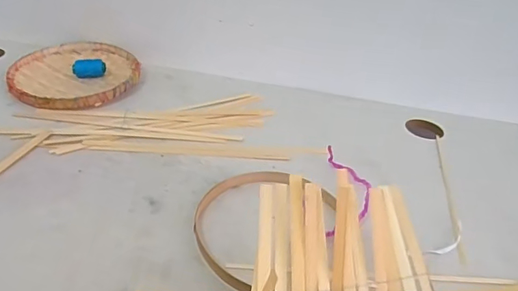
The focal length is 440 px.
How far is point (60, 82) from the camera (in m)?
0.748
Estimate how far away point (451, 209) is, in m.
0.579
